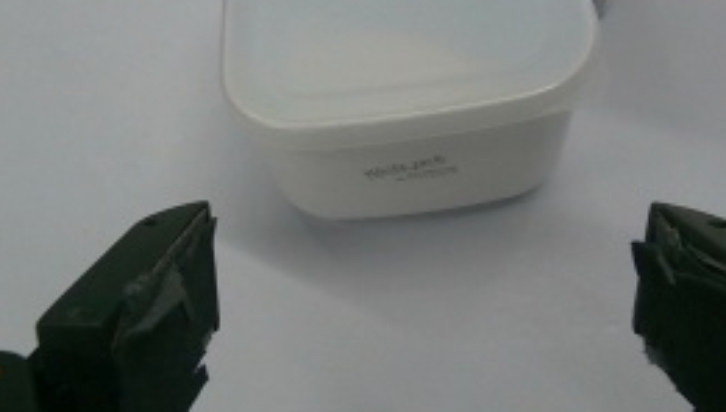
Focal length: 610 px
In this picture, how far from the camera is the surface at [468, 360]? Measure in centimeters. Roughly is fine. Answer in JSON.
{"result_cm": 19}

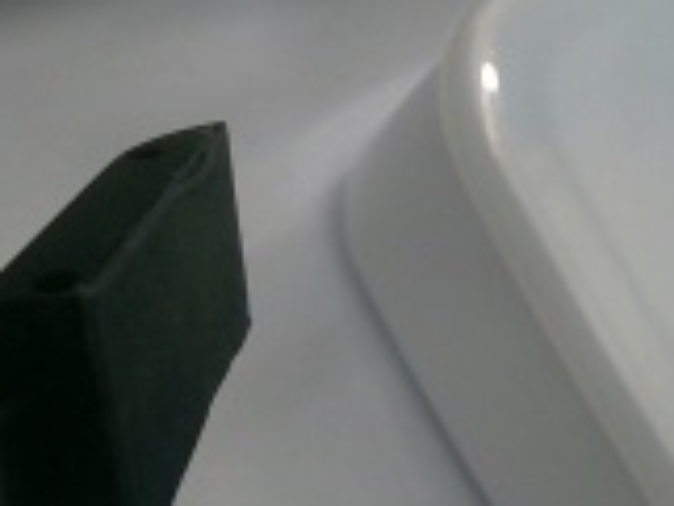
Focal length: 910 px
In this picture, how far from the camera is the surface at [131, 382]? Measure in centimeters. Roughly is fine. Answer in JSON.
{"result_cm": 8}

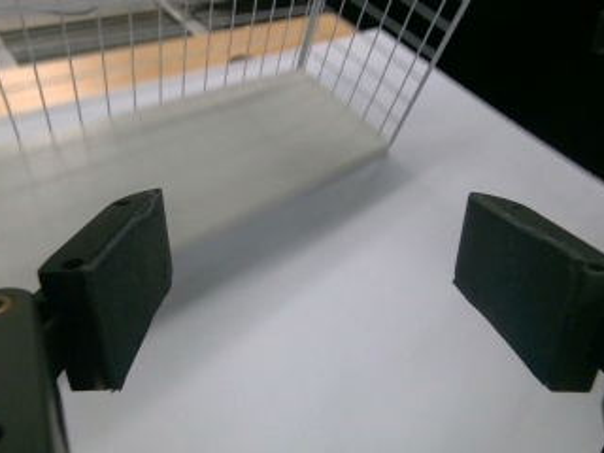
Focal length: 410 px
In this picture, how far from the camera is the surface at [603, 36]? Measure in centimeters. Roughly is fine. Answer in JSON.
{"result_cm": 27}

